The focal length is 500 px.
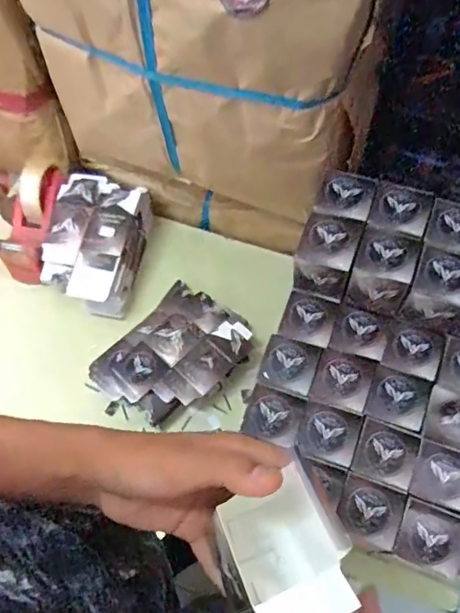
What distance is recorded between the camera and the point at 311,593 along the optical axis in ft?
0.86

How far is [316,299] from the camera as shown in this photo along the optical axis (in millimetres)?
566

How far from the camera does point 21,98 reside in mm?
701

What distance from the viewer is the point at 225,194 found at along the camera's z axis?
0.72 m

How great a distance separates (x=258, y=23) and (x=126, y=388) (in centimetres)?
43.2

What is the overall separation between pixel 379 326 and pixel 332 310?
2.16 inches

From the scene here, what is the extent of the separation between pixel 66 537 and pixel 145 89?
457 millimetres

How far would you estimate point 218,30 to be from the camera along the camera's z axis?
0.47m

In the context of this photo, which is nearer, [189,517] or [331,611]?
[331,611]

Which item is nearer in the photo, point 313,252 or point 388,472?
point 388,472

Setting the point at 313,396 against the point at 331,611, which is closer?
the point at 331,611

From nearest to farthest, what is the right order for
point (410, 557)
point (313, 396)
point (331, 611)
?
point (331, 611) < point (410, 557) < point (313, 396)

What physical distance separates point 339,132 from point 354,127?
0.098 feet

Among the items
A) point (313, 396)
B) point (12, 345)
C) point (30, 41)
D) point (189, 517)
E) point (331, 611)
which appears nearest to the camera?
point (331, 611)

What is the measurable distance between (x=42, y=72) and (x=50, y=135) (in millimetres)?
87

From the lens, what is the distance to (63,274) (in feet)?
2.32

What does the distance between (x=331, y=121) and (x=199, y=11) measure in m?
0.17

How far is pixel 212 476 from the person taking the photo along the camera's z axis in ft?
0.92

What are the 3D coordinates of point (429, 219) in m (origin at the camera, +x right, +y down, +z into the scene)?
(0.212, -0.091, 0.526)

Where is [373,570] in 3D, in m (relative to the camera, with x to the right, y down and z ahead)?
(0.166, 0.306, 0.543)

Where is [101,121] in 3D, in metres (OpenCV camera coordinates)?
(-0.156, -0.223, 0.633)

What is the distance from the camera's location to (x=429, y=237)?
0.52 m

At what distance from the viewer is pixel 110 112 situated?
1.991ft
